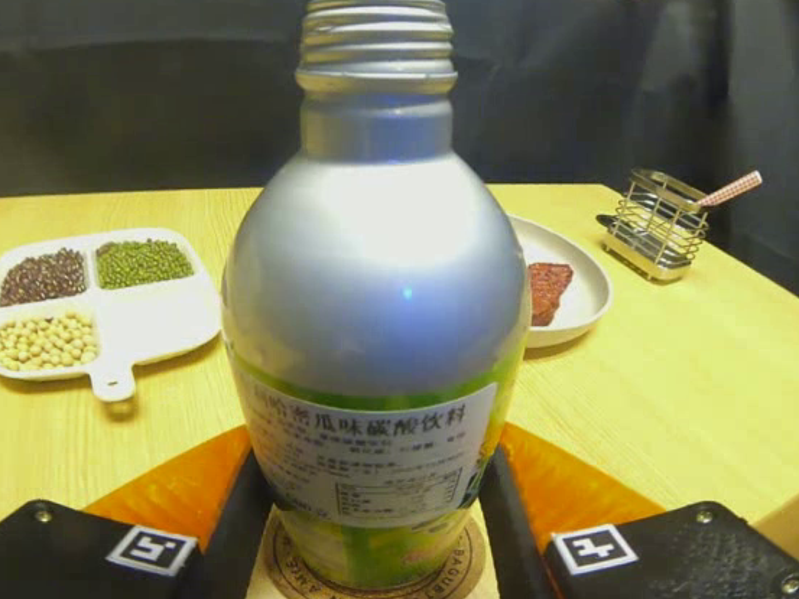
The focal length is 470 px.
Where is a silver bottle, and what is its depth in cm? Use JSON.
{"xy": [374, 270], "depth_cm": 7.4}
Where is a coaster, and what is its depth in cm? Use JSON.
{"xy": [298, 580], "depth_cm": 12.3}
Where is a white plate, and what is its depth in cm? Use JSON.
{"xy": [548, 248], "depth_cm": 41.5}
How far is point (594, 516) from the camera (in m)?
0.080
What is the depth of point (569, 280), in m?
0.362
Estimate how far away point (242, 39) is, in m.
0.473
